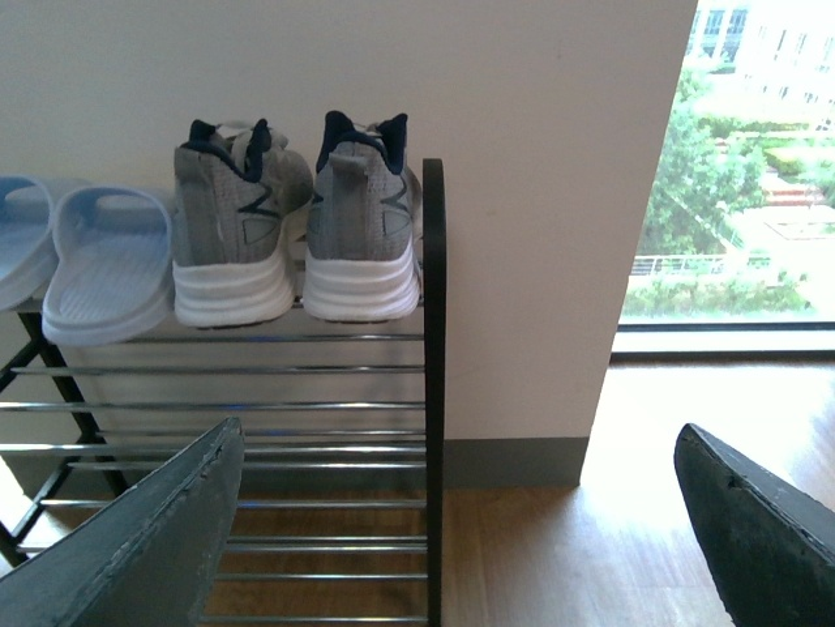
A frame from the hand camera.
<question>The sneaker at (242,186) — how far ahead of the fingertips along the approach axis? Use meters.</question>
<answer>0.229 meters</answer>
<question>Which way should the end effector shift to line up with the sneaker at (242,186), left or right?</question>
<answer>left</answer>
